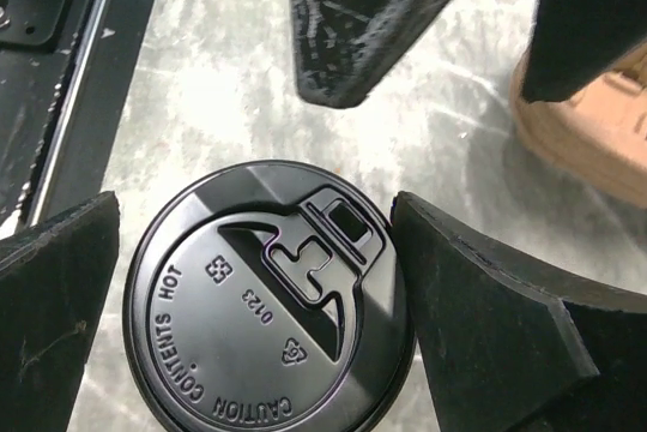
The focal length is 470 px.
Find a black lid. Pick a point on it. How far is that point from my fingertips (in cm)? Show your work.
Where the fingertips would meet: pixel (255, 204), depth ≈ 14.9 cm
Black lid: pixel (267, 325), depth ≈ 12.6 cm
Ahead = object depth − fingertip depth = 12.6 − 14.9 = -2.3 cm
Right of the fingertips ≈ 0.4 cm
Down from the fingertips ≈ 3.0 cm
Total distance = √(ahead² + right² + down²) = √((-2.3)² + 0.4² + 3.0²) = 3.8 cm
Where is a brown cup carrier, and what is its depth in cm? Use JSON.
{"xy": [592, 136], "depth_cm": 20.2}
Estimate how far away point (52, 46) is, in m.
0.300
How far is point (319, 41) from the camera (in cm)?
7.8
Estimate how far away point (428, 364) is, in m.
0.117
